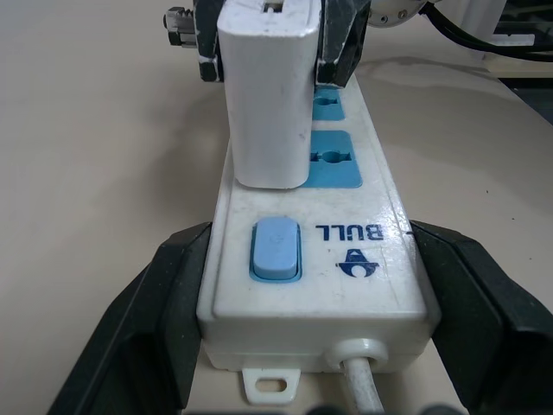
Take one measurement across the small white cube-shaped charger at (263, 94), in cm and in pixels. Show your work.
Actual size: about 2.1 cm
Edges: (225, 94), (313, 94)
Size in pixels = 313 - 225 = 88 px
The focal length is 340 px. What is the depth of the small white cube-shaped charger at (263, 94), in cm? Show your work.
Distance = focal length * actual size / size in pixels = 340 * 2.1 / 88 = 8.1 cm
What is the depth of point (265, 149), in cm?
9.2
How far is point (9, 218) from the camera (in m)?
0.136
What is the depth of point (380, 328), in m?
0.080
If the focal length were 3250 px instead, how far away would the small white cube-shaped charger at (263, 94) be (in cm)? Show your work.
Distance = focal length * actual size / size in pixels = 3250 * 2.1 / 88 = 77.6 cm
